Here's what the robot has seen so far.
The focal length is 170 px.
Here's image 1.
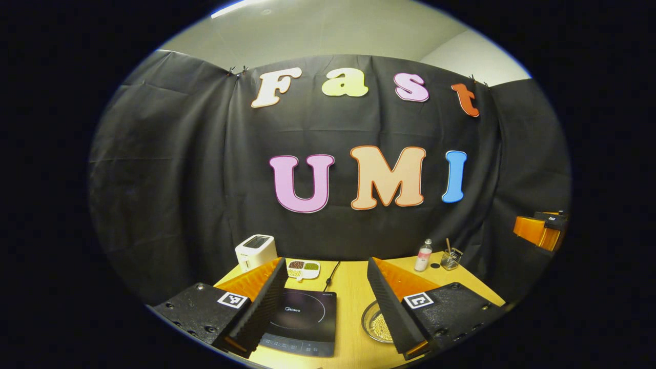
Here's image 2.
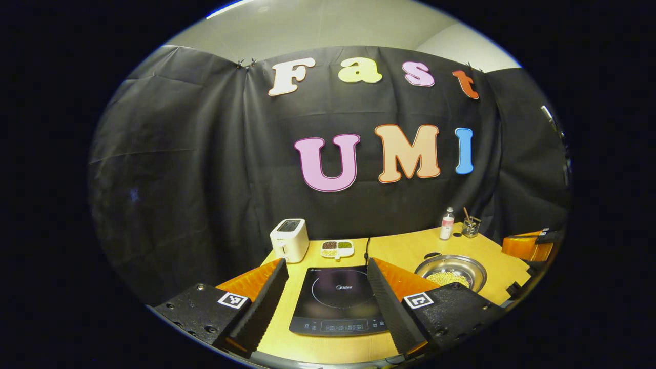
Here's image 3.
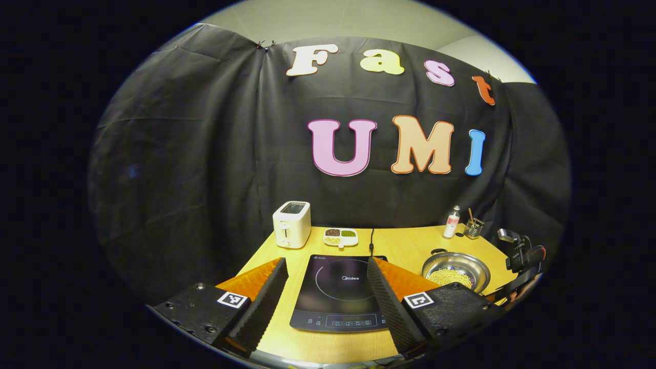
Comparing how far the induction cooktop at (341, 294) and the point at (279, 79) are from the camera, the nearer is the induction cooktop at (341, 294).
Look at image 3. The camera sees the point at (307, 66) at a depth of 24in.
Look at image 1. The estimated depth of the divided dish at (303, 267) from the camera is 26in.
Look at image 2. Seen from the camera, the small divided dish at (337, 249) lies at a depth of 28in.
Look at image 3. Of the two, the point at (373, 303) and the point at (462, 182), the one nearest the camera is the point at (373, 303).
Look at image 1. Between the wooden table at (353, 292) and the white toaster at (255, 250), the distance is 17in.
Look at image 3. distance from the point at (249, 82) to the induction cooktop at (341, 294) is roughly 42in
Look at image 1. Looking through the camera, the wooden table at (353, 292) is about 20in away.
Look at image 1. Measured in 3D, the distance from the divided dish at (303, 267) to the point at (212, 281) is 23in.
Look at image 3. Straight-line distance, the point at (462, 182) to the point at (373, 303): 32in.
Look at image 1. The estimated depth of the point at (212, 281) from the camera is 24in.
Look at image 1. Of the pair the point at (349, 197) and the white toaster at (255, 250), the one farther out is the point at (349, 197).
